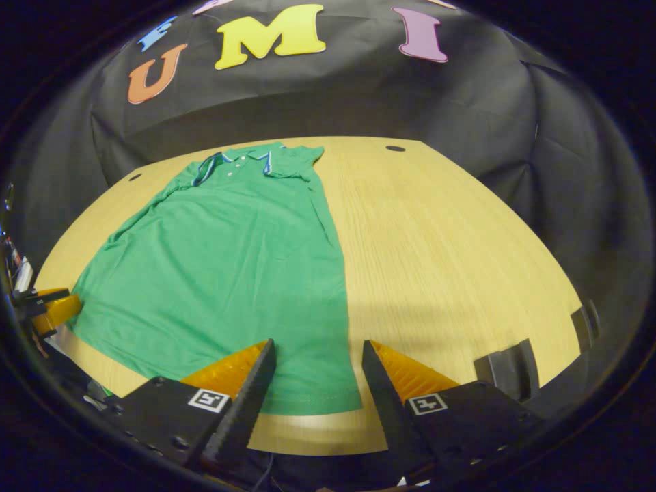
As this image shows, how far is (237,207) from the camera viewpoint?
0.308 meters

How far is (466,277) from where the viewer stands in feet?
0.669

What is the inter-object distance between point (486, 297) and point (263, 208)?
1.038 feet

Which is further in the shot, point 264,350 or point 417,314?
point 417,314

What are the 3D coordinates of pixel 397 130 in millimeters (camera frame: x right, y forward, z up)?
(224, 583, 422)

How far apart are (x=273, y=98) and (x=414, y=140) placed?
472 millimetres

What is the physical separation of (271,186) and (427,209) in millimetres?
255

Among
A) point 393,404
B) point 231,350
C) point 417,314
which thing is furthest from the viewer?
point 417,314

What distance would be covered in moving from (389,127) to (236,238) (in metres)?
0.608

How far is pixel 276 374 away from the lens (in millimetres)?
136

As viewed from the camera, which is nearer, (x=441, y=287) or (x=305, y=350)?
(x=305, y=350)

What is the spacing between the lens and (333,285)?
0.203 meters

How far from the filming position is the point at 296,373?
13.9 centimetres

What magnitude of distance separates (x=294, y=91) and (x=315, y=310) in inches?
25.52

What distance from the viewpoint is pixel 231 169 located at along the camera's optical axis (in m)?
0.415

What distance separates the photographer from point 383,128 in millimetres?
579

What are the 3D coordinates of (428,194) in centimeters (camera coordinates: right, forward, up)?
(17.1, 33.1, 10.0)

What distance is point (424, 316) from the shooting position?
6.86 inches

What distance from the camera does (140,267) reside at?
21.1cm

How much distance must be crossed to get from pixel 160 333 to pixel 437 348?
0.260 meters

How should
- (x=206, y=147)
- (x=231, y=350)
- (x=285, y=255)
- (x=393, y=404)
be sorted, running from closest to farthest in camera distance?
(x=393, y=404) → (x=231, y=350) → (x=285, y=255) → (x=206, y=147)

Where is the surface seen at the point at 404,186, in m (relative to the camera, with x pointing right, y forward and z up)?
(0.133, 0.350, 0.119)

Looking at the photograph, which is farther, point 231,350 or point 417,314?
point 417,314
